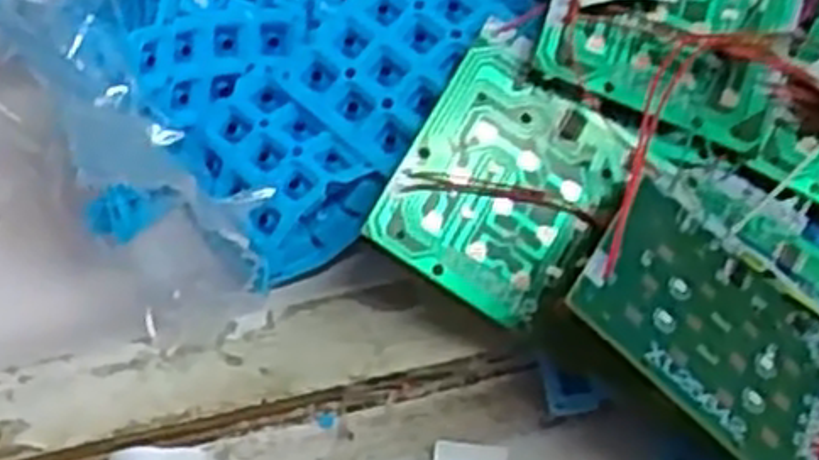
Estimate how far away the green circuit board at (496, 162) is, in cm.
33.6
